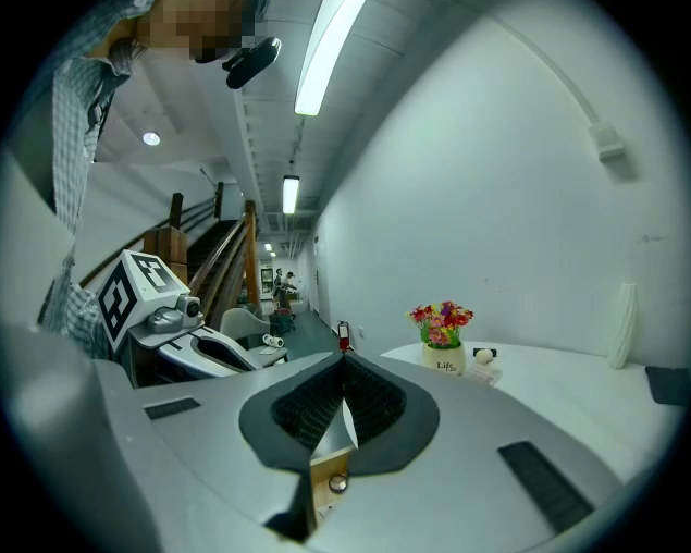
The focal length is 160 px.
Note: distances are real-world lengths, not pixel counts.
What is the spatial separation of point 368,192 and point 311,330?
8.643ft

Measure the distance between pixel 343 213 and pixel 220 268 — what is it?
1463 millimetres

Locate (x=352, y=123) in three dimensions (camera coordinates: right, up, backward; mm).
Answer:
(69, 1646, -1380)

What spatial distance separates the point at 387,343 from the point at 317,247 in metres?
2.66

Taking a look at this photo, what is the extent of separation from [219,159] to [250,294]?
10.586ft

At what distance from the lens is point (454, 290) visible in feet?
2.23

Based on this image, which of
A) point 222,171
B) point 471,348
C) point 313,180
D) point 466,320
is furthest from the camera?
point 222,171

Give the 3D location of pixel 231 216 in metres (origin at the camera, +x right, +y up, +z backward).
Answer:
(-3.224, 1.690, -3.934)

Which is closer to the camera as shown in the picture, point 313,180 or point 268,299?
point 313,180

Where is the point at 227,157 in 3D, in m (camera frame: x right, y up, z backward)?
(-1.328, 1.336, -1.365)

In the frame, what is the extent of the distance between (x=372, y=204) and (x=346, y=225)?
0.61m

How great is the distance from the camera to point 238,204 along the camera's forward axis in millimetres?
3935

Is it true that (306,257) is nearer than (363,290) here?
No

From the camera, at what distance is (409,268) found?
0.96 metres

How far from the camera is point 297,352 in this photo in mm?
2191

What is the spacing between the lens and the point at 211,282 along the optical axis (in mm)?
1056

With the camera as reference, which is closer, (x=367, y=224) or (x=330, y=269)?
(x=367, y=224)

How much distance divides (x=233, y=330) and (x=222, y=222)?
13.517 feet

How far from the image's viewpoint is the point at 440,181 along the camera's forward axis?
67.1 cm

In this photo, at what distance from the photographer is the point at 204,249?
275.6 centimetres

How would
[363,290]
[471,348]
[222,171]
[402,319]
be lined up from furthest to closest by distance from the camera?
[222,171] → [363,290] → [402,319] → [471,348]

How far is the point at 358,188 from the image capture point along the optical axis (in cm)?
151.7

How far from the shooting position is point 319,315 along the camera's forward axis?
3843mm
